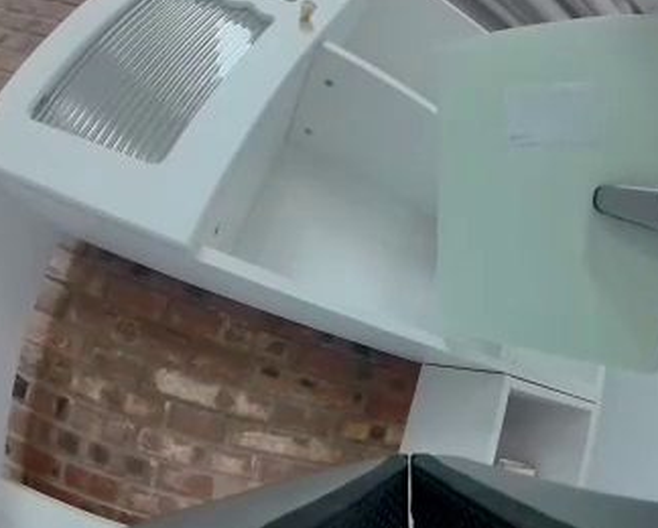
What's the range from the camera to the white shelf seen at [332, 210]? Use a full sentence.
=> Seen from the camera, the white shelf seen at [332, 210] lies at a depth of 23.8 inches.
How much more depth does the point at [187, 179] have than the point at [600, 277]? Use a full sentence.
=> The depth offset of the point at [187, 179] relative to the point at [600, 277] is 3.4 inches.
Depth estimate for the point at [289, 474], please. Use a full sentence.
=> The camera depth at the point at [289, 474] is 21.1 inches.
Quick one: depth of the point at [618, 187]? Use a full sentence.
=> The camera depth at the point at [618, 187] is 6.7 inches.
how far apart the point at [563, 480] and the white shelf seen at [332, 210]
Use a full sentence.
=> Measured in 3D, the distance from the point at [563, 480] to the white shelf seen at [332, 210] is 27.3 inches.
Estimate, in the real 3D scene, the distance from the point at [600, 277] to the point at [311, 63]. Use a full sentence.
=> The distance of the point at [600, 277] from the point at [311, 63] is about 17.7 inches.
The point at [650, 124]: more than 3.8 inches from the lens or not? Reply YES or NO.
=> YES
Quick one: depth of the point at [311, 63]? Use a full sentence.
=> Relative to the camera, the point at [311, 63] sits at a depth of 16.5 inches.
